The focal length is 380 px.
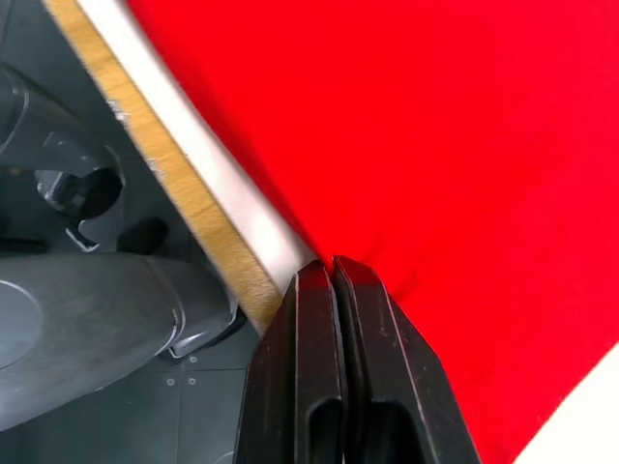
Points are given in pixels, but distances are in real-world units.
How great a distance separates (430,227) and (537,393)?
0.05m

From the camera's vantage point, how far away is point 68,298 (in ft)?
0.76

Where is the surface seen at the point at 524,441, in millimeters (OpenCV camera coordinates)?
(54, 54, 94)

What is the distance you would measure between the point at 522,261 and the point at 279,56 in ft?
0.32

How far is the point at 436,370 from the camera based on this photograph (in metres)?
0.06

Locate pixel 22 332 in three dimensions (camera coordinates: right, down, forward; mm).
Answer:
(-157, 56, 204)

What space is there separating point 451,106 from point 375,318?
3.29 inches

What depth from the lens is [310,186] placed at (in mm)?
106

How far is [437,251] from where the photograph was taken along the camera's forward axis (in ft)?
0.34

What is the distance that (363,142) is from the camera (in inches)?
4.39

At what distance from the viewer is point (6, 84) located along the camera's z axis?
13.70 inches

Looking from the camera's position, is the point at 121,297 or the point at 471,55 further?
the point at 121,297

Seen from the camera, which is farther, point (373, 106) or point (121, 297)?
point (121, 297)

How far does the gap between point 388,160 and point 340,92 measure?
0.03 meters

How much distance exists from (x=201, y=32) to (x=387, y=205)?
0.08m

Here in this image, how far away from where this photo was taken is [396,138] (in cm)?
11.4

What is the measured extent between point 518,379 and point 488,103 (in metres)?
0.09

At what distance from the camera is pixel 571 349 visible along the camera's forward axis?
0.10 m

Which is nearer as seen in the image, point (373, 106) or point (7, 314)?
point (373, 106)

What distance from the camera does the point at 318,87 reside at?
4.52 inches

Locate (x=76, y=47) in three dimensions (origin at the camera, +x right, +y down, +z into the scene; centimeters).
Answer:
(-7.8, -6.1, 12.6)
